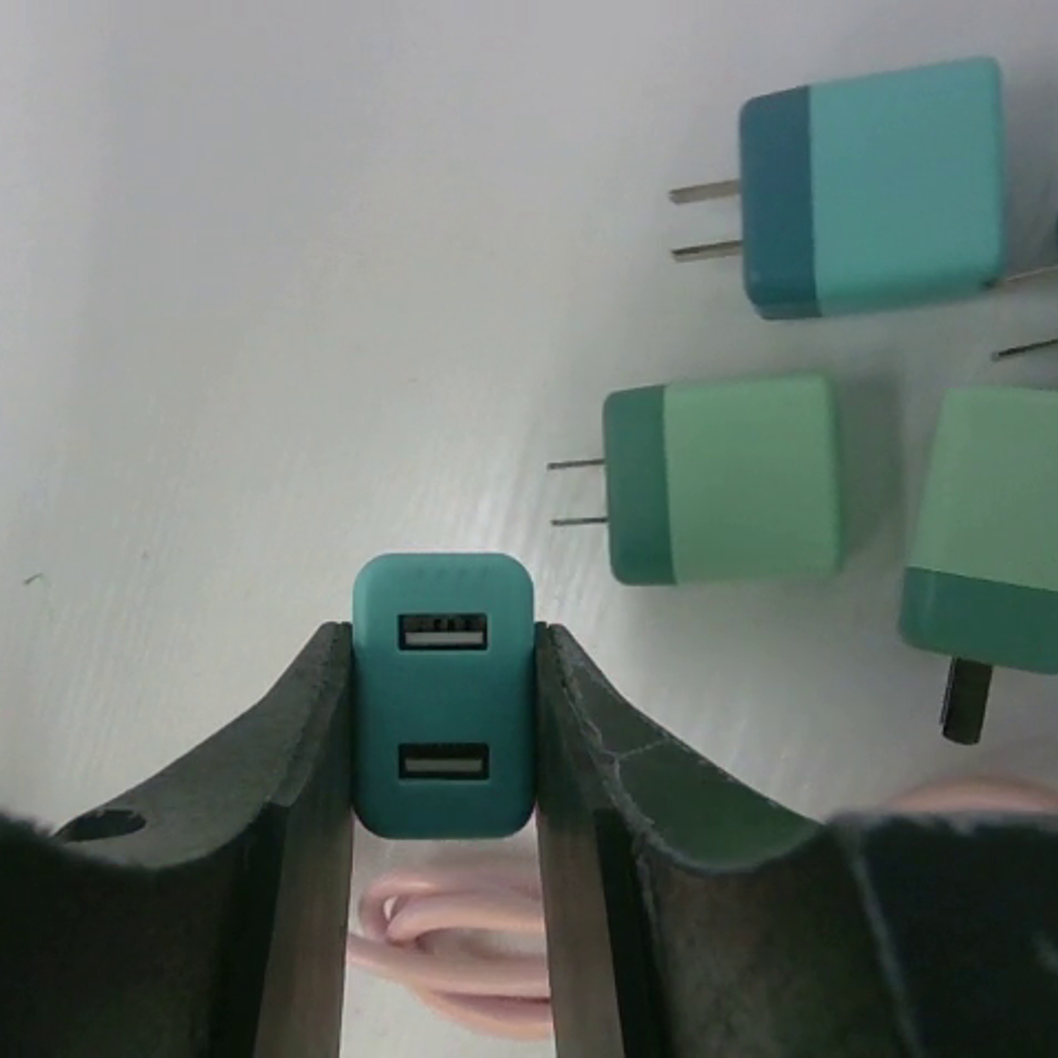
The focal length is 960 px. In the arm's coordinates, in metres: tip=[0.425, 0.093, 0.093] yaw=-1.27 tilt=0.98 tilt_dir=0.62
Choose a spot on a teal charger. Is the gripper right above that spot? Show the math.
Teal charger: pixel (446, 739)
Where the gripper would land: (445, 639)
Offset right in the image ≈ 0.007 m
Offset up in the image ≈ -0.013 m
Image right, in the arm's axes = (cos(yaw), sin(yaw)) = (cos(-1.27), sin(-1.27)) = (0.296, -0.955)
Image up, in the arm's axes = (-sin(yaw), cos(yaw)) = (0.955, 0.296)
Move = offset right · image right + offset up · image up = 0.007 · (0.296, -0.955) + (-0.013) · (0.955, 0.296) = (-0.010, -0.011) m
New position = tip + move = (0.425, 0.093) + (-0.010, -0.011) = (0.415, 0.082) m
Distance to move = √((-0.010)² + (-0.011)²) = 0.015 m
Lined up (within 0.02 m)? 0.015 < 0.02, so yes
